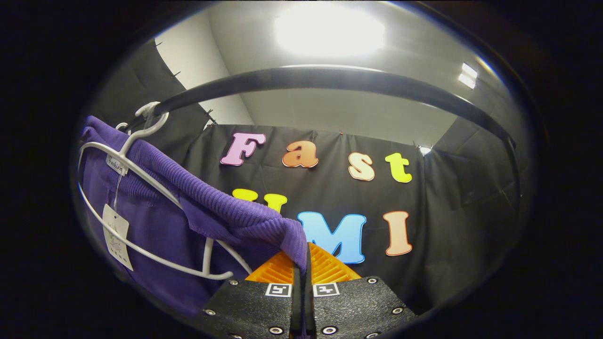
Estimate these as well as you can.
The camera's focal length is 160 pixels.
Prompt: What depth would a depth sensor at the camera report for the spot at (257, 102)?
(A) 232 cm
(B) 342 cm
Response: (A)

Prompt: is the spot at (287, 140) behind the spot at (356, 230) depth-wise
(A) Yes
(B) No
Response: (A)

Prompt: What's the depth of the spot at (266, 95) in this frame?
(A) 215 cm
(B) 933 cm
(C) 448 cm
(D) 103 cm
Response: (A)

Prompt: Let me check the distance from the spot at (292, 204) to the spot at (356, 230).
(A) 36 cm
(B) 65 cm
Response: (A)

